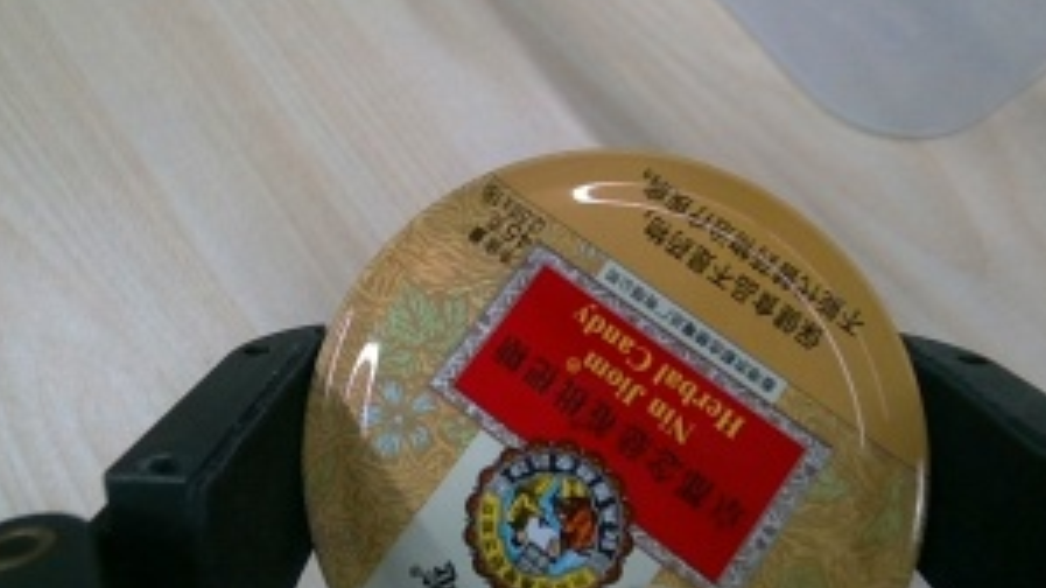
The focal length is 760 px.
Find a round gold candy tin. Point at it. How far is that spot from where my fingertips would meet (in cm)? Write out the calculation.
Where the fingertips would meet: pixel (583, 358), depth: about 11.2 cm
Round gold candy tin: pixel (613, 446), depth: about 7.2 cm
Ahead = object depth - fingertip depth = 7.2 - 11.2 = -4.0 cm
Right of the fingertips: about 0.0 cm
Down from the fingertips: about 0.6 cm
Total distance = sqrt(ahead^2 + right^2 + down^2) = sqrt((-4.0)^2 + 0.0^2 + 0.6^2) = 4.0 cm
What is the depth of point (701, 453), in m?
0.071
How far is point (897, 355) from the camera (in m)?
0.073
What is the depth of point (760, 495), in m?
0.071
